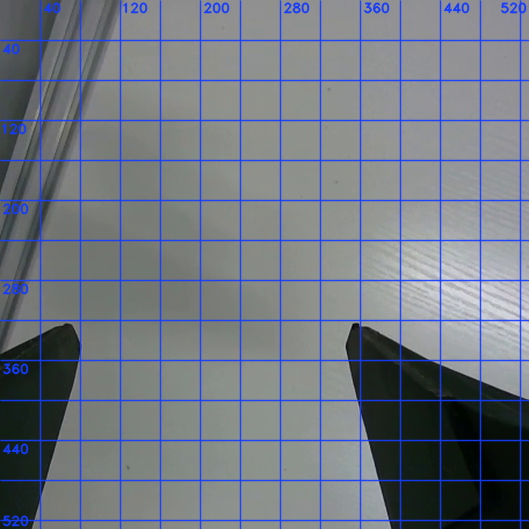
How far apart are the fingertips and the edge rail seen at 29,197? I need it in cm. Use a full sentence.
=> The edge rail seen at 29,197 lies roughly 22.7 centimetres from the fingertips.
